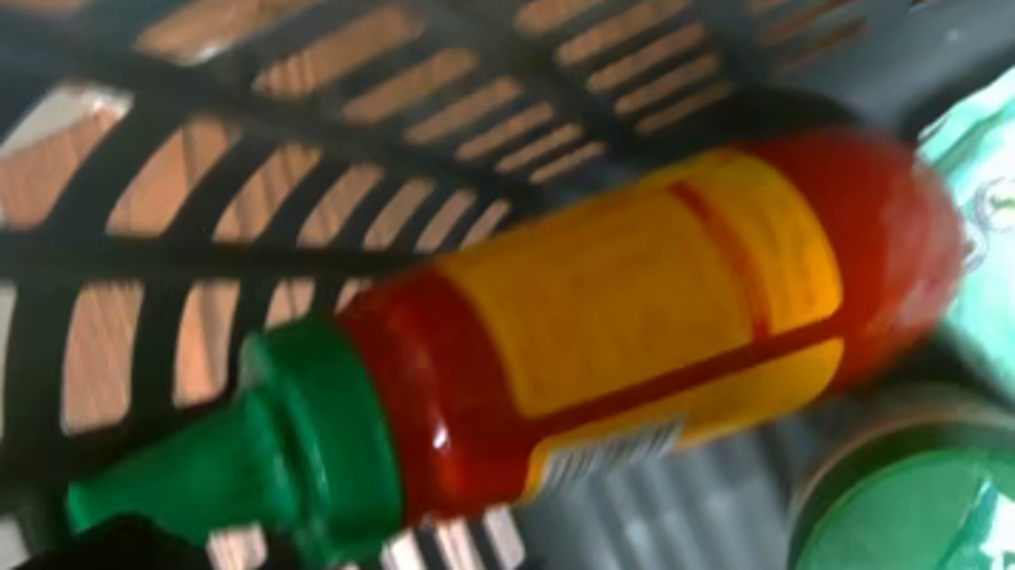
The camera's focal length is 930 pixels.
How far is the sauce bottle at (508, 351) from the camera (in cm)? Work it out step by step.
Actual size ≈ 4.3 cm
Edge pixels: (469, 250), (560, 487)
Size in pixels = sqrt((560 - 469)^2 + (487 - 250)^2) = 254 px
Depth = focal length * actual size / size in pixels = 930 * 4.3 / 254 = 15.7 cm
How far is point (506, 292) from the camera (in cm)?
15.6
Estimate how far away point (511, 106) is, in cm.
18.8
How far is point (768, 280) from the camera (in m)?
0.172
